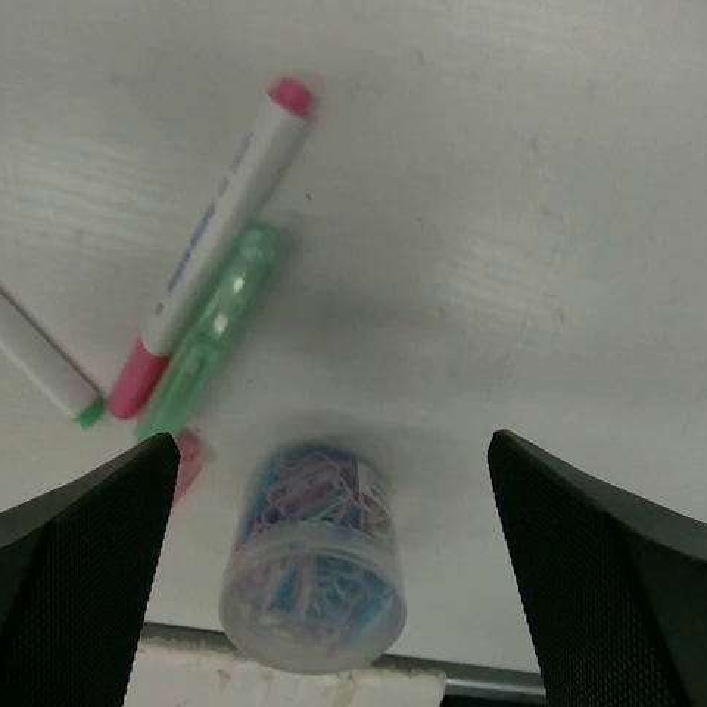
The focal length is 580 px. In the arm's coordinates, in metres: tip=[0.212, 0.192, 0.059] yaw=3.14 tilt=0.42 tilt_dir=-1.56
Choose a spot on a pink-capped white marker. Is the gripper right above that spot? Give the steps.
Pink-capped white marker: pixel (273, 139)
Spot straight below the gripper: (335, 348)
Gap right in the image ~ -0.017 m
Gap up in the image ~ 0.066 m
Image right, in the arm's axes = (cos(yaw), sin(yaw)) = (cos(3.14), sin(3.14)) = (-1.000, 0.002)
Image up, in the arm's axes = (-sin(yaw), cos(yaw)) = (-0.002, -1.000)
Move = gap right * image right + gap up * image up = -0.017 * (-1.000, 0.002) + 0.066 * (-0.002, -1.000) = (0.017, -0.066) m
New position = tip + move = (0.212, 0.192) + (0.017, -0.066) = (0.229, 0.126) m
Distance to move = sqrt(0.017**2 + (-0.066)**2) = 0.068 m
Lined up (within 0.02 m)? 0.068 >= 0.02, so no
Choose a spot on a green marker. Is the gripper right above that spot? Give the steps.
Green marker: pixel (217, 317)
Spot straight below the gripper: (335, 348)
Gap right in the image ~ -0.035 m
Gap up in the image ~ 0.017 m
Image right, in the arm's axes = (cos(yaw), sin(yaw)) = (cos(3.14), sin(3.14)) = (-1.000, 0.002)
Image up, in the arm's axes = (-sin(yaw), cos(yaw)) = (-0.002, -1.000)
Move = gap right * image right + gap up * image up = -0.035 * (-1.000, 0.002) + 0.017 * (-0.002, -1.000) = (0.035, -0.017) m
New position = tip + move = (0.212, 0.192) + (0.035, -0.017) = (0.247, 0.175) m
Distance to move = sqrt(0.035**2 + (-0.017)**2) = 0.039 m
Lined up (within 0.02 m)? 0.039 >= 0.02, so no
